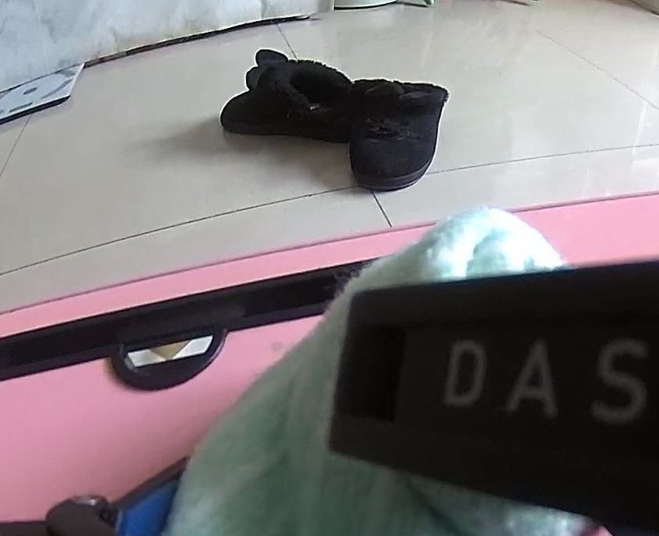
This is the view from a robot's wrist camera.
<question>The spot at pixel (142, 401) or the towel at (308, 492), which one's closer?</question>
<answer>towel at (308, 492)</answer>
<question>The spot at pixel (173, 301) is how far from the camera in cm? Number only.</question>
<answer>21.1</answer>
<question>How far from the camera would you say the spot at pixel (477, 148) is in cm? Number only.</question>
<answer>81.6</answer>
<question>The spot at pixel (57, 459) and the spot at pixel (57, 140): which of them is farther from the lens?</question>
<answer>spot at pixel (57, 140)</answer>
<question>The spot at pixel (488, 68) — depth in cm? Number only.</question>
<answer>106.4</answer>
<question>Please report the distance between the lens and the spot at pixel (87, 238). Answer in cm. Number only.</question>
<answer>73.2</answer>
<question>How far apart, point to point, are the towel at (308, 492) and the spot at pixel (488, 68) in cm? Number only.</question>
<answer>109.9</answer>
